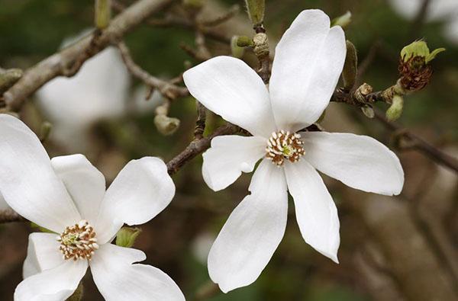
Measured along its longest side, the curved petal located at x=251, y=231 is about 52 mm.
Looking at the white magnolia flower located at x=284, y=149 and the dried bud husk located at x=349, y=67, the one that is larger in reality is the white magnolia flower.
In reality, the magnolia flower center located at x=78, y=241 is 16 mm wide.
